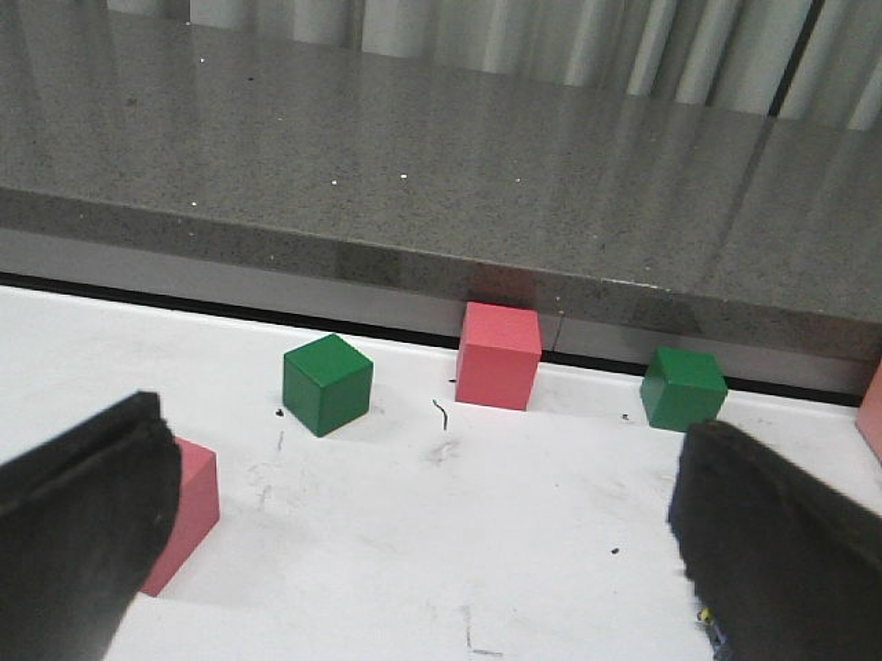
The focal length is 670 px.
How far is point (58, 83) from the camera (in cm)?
75.3
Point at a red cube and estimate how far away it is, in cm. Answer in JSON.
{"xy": [195, 503], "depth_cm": 38.5}
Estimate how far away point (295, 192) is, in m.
0.612
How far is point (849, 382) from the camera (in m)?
0.601
